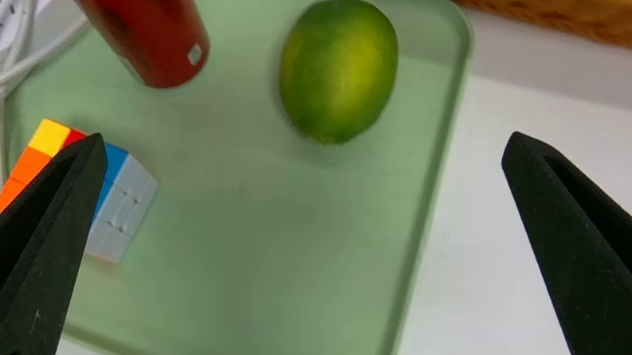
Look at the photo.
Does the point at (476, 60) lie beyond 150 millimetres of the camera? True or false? True
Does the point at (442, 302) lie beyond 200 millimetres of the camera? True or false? True
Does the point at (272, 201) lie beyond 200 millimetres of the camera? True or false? True
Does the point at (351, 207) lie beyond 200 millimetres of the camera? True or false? True
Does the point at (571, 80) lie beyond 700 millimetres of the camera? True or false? False
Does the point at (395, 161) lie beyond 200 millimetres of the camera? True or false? True
